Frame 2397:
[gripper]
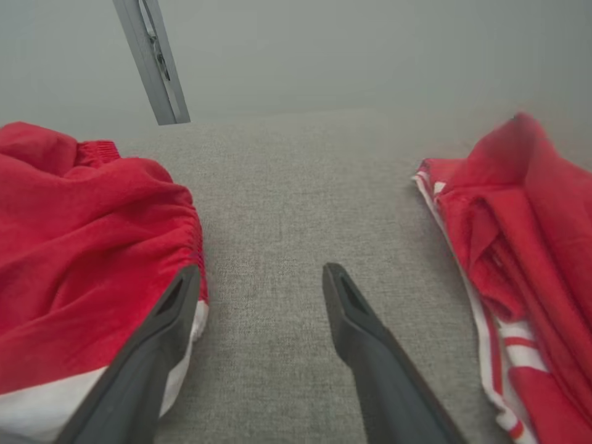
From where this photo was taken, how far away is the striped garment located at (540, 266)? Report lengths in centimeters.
13.1
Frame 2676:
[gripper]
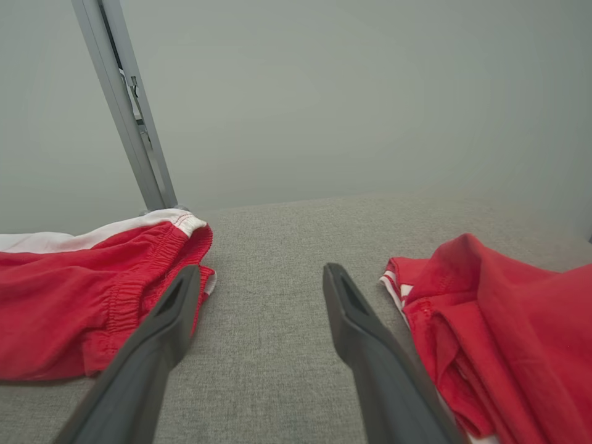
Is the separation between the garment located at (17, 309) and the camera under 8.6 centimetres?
nope
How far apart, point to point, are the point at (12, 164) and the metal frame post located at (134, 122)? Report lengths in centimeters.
29.4
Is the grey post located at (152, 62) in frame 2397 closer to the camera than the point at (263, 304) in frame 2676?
nope
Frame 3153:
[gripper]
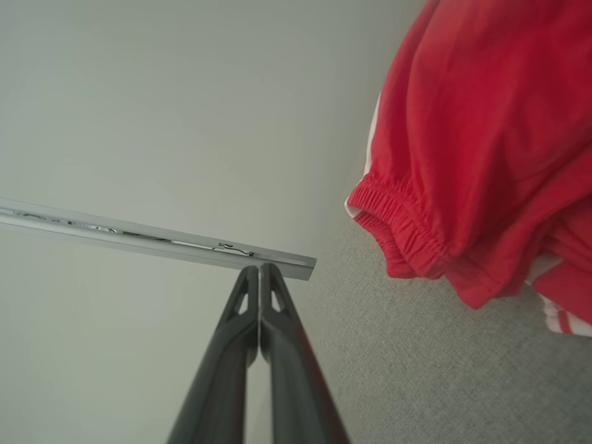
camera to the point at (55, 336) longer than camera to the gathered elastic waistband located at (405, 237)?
yep
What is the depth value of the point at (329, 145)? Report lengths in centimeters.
69.2
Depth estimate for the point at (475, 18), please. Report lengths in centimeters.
14.8
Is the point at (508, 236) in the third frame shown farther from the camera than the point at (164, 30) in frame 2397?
nope
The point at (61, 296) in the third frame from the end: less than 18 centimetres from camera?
yep
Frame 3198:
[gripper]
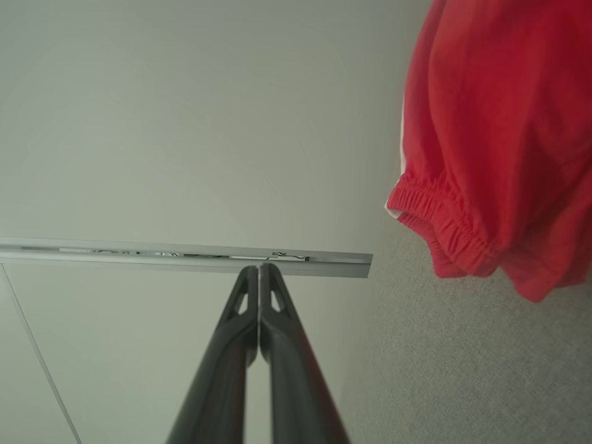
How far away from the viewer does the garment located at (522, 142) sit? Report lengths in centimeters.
12.8
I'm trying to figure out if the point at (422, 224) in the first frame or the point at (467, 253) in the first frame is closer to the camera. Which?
point at (467, 253) in the first frame
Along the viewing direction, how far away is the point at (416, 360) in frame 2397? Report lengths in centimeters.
13.2
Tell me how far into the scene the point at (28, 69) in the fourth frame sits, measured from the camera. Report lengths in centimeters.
55.8
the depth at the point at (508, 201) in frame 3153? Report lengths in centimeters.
14.0
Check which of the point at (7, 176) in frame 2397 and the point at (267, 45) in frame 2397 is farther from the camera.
point at (267, 45) in frame 2397
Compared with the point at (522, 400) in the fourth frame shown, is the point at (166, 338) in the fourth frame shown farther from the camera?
yep
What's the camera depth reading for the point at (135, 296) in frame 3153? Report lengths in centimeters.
74.4
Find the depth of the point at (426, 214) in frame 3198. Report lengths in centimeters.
17.7
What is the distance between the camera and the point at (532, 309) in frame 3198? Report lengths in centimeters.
18.2
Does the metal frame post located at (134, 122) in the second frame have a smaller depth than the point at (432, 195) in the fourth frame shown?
nope
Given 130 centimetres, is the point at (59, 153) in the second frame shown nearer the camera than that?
yep
